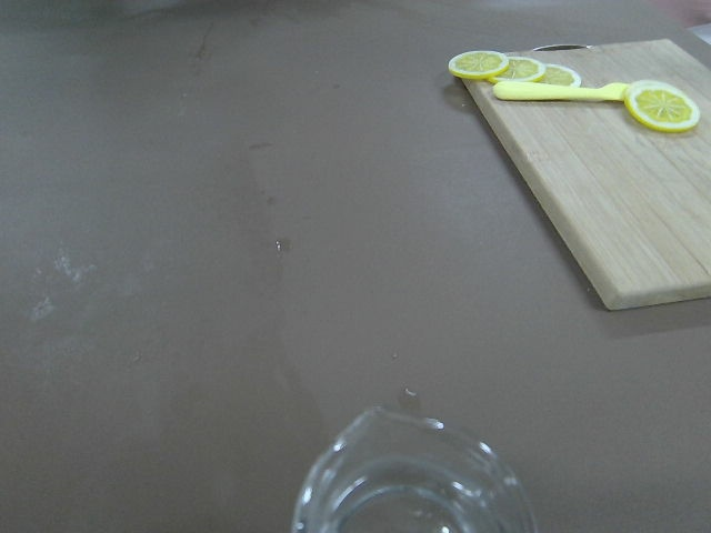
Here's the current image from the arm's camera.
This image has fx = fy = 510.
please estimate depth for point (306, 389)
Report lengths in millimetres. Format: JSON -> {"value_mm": 285}
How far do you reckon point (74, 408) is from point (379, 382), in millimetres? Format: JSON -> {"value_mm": 166}
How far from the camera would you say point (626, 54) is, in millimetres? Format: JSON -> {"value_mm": 531}
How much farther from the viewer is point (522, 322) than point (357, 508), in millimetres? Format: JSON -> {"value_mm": 79}
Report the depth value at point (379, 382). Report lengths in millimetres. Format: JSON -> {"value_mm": 287}
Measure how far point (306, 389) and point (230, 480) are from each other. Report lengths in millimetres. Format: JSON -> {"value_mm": 60}
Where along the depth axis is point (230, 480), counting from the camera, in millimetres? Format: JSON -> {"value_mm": 251}
